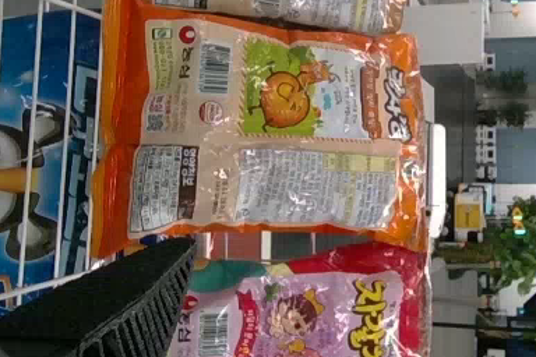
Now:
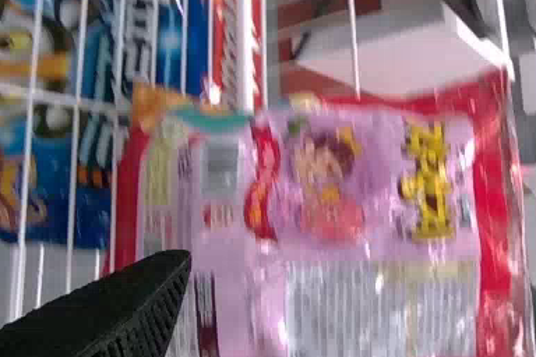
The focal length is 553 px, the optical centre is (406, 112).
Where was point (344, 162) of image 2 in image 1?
[310, 319]
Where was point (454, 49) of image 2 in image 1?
hidden
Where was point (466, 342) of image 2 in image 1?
out of view
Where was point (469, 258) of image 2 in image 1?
out of view
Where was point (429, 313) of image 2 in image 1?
out of view
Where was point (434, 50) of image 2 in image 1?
hidden
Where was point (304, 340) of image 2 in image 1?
out of view
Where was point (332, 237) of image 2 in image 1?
out of view
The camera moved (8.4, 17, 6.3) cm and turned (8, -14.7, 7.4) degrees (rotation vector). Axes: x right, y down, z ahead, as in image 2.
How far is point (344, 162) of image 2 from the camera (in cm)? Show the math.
In image 1: (310, 319)
Lens distortion: small
Corrected for the turn = (310, 319) rotated by (-8, 14.7, -7.4) degrees = (486, 413)
Disparity in y = 413 - 162 = 251 px
Pixels from centre = 413 - 112 = 301 px
Depth = (focal length * move down - pixels from centre * move ahead) / disparity = (553 * 17 - 301 * 6.3) / 251 = (9401 - 1896.3) / 251 = 7504.7 / 251 = 29.9 cm
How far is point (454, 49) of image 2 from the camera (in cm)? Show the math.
In image 1: hidden, so can't triangulate
Depth ~ 189.2 cm
